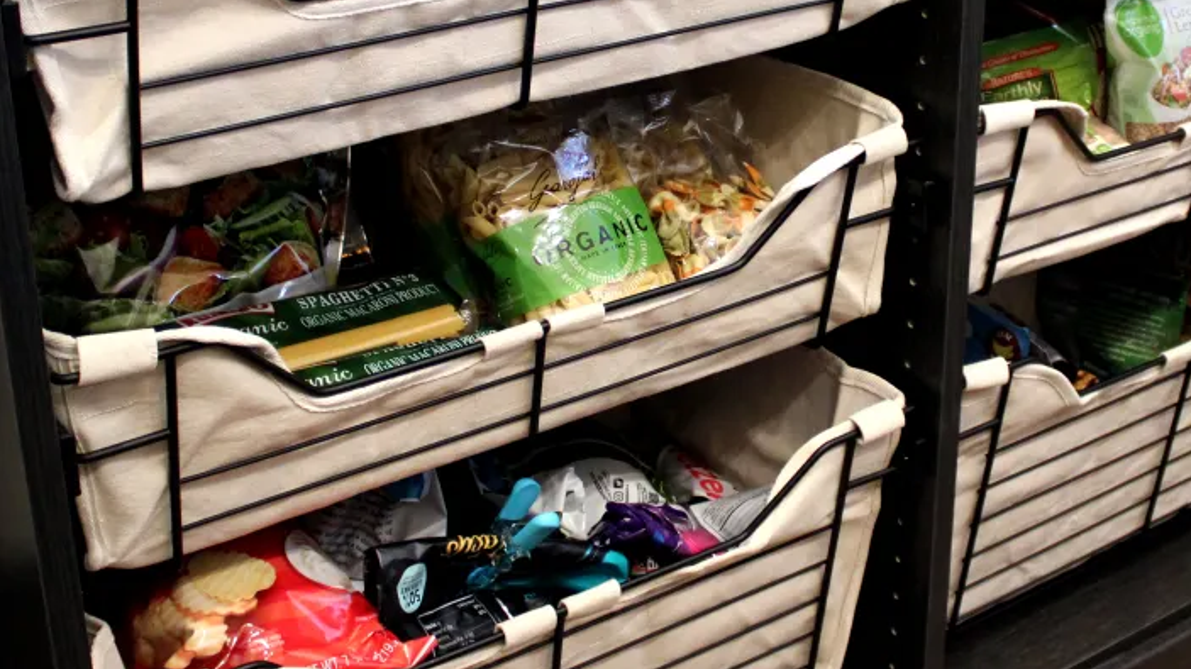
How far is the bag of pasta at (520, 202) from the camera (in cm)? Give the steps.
Opposite edges: (428, 236), (634, 183)
Physical size: about 16.2 cm
Size in pixels = sqrt((634 - 428)^2 + (236 - 183)^2) = 213 px
Focal length: about 1740 px
Distance = focal length * physical size / size in pixels = 1740 * 16.2 / 213 = 132.3 cm
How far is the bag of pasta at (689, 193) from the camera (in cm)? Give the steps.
Opposite edges: (660, 87), (733, 253)
Physical size: about 14.7 cm
Size in pixels = sqrt((733 - 660)^2 + (253 - 87)^2) = 181 px
Distance = focal length * physical size / size in pixels = 1740 * 14.7 / 181 = 141.3 cm
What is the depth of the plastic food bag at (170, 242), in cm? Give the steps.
Opposite edges: (36, 276), (346, 222)
Physical size: about 21.8 cm
Size in pixels = sqrt((346 - 36)^2 + (276 - 222)^2) = 315 px
Distance = focal length * physical size / size in pixels = 1740 * 21.8 / 315 = 120.4 cm
